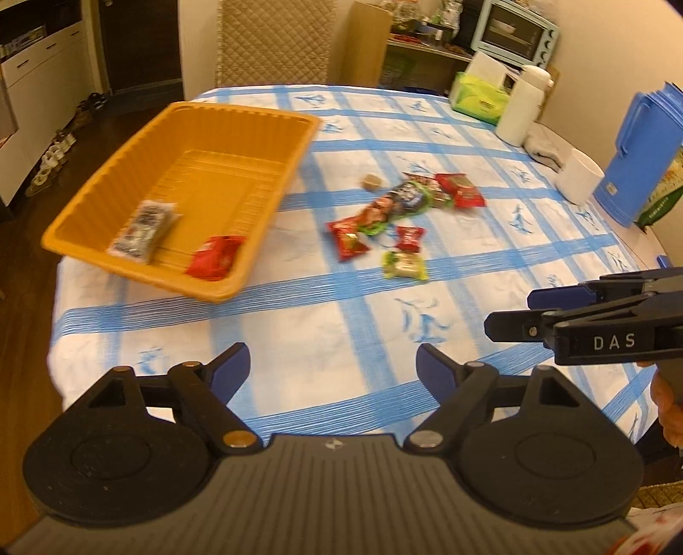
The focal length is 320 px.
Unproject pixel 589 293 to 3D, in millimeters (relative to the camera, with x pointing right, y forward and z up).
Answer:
(179, 168, -17)

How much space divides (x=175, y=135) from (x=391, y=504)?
1.451ft

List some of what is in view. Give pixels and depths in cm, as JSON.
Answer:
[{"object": "pale wrapped bar", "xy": [143, 231], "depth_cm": 26.7}, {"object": "round table", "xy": [299, 325], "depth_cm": 25.9}, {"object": "white flask", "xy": [523, 105], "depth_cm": 48.9}, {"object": "orange tray", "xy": [128, 171], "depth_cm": 29.1}, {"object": "white cup", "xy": [581, 175], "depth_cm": 41.8}, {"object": "red packet", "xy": [216, 256], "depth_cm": 25.4}]

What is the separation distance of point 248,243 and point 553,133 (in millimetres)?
941

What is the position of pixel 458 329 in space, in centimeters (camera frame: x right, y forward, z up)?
(11.5, 27.5, -5.5)

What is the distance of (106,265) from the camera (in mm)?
193

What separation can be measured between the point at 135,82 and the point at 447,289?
10.617 ft

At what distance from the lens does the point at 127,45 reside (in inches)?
72.48

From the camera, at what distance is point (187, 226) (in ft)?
1.009

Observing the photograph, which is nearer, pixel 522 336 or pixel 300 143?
pixel 522 336

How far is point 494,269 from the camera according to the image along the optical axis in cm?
32.8

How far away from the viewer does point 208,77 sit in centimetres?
112.6

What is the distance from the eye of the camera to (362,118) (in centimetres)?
50.6

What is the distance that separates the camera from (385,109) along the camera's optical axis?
1.792ft

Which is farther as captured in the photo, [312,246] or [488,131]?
[488,131]

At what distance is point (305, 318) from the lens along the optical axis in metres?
0.264

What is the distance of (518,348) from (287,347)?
221 mm

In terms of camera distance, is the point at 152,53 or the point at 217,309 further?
the point at 152,53
